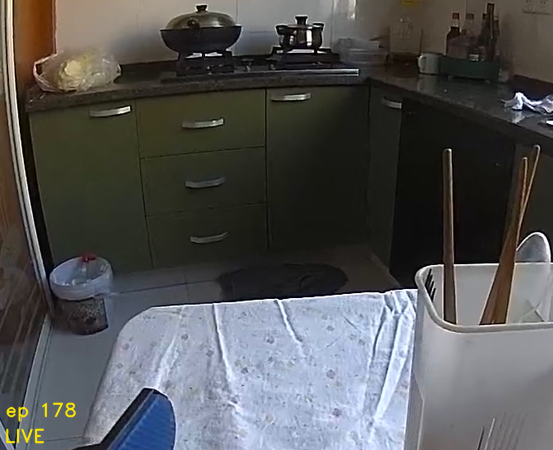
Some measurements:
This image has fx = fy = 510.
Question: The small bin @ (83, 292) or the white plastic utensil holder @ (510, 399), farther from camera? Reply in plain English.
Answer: In this photo, of the small bin @ (83, 292) and the white plastic utensil holder @ (510, 399), the more distant one is the small bin.

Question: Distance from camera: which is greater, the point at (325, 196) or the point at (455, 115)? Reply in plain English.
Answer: Measured from the camera, the farther of the point at (325, 196) and the point at (455, 115) is the point at (325, 196).

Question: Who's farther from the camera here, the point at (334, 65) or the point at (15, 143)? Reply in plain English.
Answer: Of the point at (334, 65) and the point at (15, 143), the one farther from the camera is the point at (334, 65).

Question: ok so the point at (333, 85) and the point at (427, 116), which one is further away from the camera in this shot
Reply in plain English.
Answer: Comparing how far the point at (333, 85) and the point at (427, 116) are from the camera, the farther is the point at (333, 85).

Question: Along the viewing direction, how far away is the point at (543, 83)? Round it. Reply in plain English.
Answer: The z-distance from the camera to the point at (543, 83) is 1.6 m.

